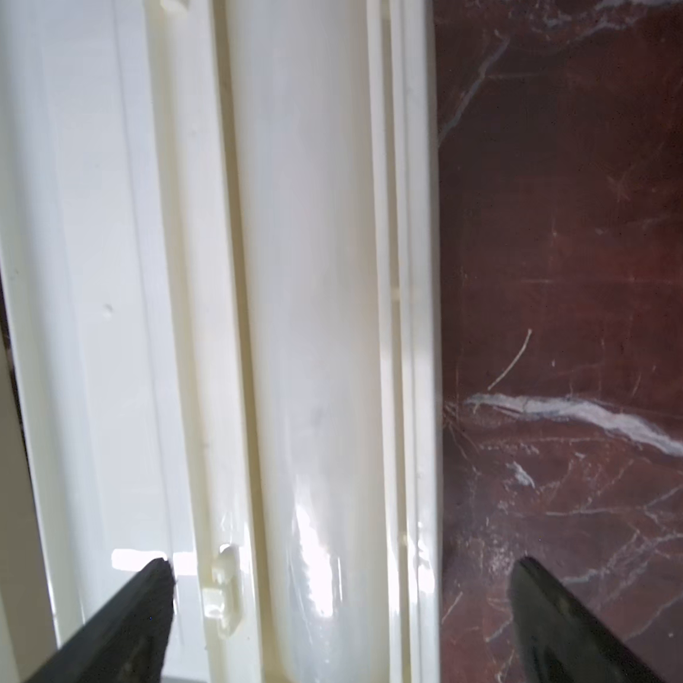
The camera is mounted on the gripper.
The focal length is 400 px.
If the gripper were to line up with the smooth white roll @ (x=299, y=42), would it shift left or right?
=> Left
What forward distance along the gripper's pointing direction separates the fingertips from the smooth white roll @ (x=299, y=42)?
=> Approximately 3 in
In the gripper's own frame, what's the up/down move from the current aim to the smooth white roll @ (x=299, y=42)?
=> 4 in up
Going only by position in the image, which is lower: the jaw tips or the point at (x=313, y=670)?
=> The point at (x=313, y=670)
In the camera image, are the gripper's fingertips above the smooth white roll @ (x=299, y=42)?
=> No
